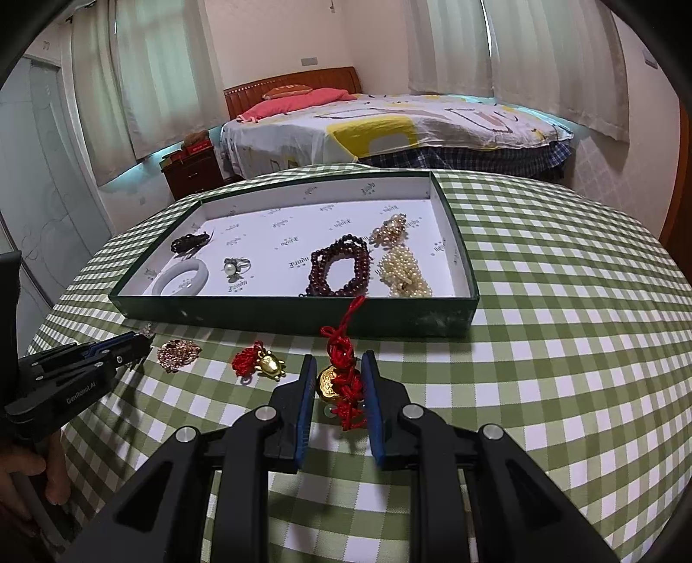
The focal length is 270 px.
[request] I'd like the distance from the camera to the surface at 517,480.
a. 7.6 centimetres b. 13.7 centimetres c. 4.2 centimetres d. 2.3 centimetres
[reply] c.
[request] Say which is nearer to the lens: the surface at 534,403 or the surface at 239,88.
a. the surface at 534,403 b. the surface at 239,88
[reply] a.
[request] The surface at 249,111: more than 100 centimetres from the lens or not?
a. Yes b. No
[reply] a.
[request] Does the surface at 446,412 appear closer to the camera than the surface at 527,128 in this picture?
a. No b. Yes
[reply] b.
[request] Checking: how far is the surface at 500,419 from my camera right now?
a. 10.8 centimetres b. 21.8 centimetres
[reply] a.
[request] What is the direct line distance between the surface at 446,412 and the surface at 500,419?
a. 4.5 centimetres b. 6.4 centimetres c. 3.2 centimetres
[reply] c.
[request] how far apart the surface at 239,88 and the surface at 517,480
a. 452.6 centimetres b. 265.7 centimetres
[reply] b.
